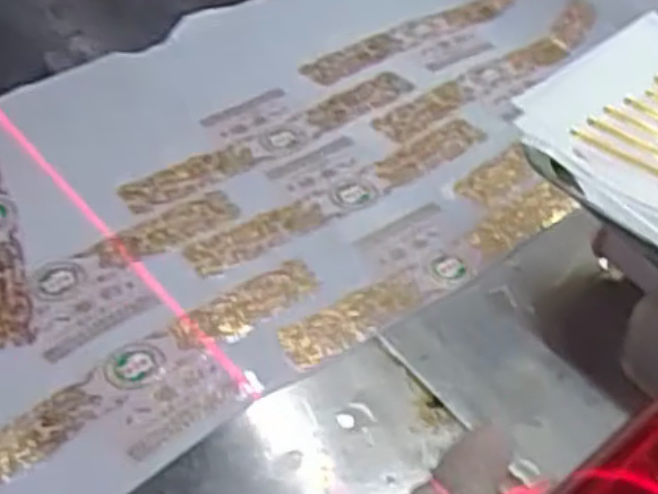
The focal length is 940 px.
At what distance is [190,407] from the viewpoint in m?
0.406

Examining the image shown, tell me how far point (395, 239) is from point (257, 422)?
125 mm

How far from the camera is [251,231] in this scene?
0.480 meters

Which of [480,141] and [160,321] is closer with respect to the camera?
[160,321]

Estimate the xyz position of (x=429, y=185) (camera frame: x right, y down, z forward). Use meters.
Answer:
(0.056, -0.033, 0.507)

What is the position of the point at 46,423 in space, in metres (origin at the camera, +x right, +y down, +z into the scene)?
(-0.114, 0.073, 0.402)

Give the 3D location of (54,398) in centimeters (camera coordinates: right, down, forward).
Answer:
(-11.4, 6.5, 41.2)

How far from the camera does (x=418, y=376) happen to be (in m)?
0.415

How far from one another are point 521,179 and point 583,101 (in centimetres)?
9.0

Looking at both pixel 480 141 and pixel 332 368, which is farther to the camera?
pixel 480 141

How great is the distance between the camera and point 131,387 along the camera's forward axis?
412 millimetres

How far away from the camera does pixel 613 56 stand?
0.447 metres

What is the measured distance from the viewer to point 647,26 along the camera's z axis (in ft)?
1.522

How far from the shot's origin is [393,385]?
410mm

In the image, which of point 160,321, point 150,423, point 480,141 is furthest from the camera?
point 480,141

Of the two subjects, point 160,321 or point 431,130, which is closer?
point 160,321

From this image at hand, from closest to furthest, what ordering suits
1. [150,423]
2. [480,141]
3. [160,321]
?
1. [150,423]
2. [160,321]
3. [480,141]

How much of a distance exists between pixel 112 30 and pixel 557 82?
291mm

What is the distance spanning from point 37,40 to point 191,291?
0.229 metres

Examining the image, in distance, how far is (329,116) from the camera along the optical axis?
1.800 feet

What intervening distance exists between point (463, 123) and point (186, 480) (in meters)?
0.272

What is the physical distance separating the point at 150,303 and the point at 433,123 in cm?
19.9

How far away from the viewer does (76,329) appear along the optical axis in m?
0.441
